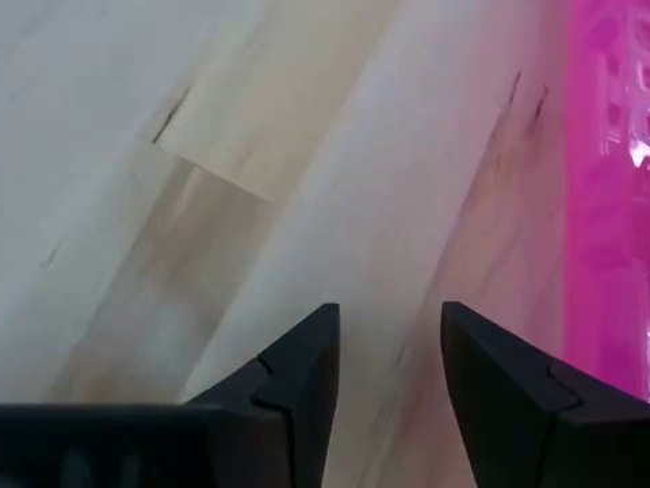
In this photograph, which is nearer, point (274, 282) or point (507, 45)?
point (274, 282)

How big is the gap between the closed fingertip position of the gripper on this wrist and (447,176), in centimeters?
4.3

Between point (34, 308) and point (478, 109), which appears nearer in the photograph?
point (34, 308)

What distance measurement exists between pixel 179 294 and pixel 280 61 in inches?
2.67

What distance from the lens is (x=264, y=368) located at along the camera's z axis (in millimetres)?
72

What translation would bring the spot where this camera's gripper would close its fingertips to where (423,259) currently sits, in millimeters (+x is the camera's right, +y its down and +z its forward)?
(8, -16, 4)

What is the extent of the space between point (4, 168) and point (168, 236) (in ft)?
0.133

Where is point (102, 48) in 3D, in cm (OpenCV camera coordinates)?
(-5.7, -5.0, 11.6)

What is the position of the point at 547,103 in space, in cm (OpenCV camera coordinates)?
(6.8, -4.3, 12.9)

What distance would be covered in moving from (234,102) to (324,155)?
2.7 cm

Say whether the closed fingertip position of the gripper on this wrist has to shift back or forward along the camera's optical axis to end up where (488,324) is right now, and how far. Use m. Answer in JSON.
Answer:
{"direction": "back", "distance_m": 0.020}

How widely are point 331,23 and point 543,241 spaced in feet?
0.285

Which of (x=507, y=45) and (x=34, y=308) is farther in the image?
(x=507, y=45)

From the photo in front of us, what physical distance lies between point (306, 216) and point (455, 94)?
58 mm

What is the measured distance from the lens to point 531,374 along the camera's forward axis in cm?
6.7

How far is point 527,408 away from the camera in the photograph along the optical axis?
0.063 m

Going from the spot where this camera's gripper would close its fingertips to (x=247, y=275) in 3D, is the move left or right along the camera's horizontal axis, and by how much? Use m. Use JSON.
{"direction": "left", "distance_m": 0.036}

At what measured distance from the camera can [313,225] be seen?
112 mm

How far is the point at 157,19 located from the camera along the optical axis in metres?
0.120

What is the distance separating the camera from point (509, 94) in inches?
5.03

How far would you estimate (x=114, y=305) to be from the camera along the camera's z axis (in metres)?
0.102

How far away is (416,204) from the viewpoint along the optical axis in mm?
116

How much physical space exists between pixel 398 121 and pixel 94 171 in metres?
0.079

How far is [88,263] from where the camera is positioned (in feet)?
0.340

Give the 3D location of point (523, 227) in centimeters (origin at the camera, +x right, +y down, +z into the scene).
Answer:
(5.5, -0.5, 11.8)
